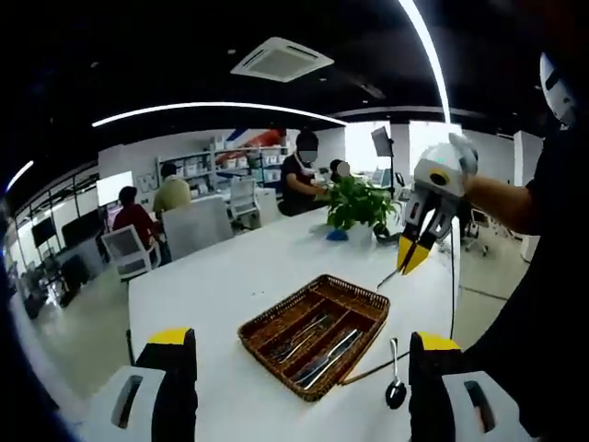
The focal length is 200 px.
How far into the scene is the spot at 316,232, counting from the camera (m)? 1.160m.
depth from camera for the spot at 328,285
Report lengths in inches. 25.3in.
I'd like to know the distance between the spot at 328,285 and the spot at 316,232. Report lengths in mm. 554mm.
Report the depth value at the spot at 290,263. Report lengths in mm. 832mm.
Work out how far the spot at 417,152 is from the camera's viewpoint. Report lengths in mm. 4323mm.
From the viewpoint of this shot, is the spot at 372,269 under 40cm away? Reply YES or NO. NO.
